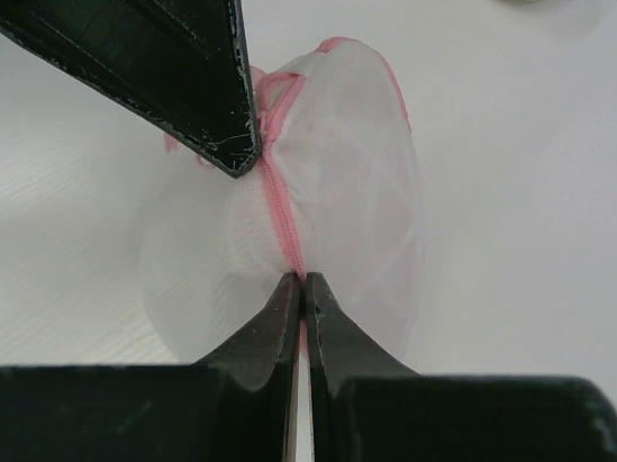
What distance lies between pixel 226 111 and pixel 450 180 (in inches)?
10.89

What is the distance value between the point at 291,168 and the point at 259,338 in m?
0.068

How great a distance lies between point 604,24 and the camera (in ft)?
1.589

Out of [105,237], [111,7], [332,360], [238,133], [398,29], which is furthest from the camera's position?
[398,29]

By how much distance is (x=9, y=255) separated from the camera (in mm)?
271

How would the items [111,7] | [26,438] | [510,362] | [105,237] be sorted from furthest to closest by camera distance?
[510,362]
[105,237]
[111,7]
[26,438]

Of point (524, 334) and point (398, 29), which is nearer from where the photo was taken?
point (524, 334)

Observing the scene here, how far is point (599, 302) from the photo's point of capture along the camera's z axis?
0.370m

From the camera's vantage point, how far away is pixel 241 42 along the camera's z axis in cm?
12.1

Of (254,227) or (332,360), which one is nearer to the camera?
(332,360)

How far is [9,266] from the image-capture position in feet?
0.882

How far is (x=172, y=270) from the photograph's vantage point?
27.9 cm

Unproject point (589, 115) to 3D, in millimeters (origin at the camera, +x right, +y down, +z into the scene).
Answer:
(284, -117, 434)

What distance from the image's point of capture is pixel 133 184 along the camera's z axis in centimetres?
30.2

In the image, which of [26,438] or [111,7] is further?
[111,7]

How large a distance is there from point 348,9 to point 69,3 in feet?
1.115

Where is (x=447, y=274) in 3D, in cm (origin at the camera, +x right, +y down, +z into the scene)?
(10.8, 3.4, 34.1)

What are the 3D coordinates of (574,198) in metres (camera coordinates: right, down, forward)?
(0.245, -0.030, 0.397)

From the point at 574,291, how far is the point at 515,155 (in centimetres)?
12.8

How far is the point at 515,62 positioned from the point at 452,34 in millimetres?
71

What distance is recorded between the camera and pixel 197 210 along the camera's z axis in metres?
0.287

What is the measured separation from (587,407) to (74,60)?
0.396 feet

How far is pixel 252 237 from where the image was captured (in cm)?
15.3
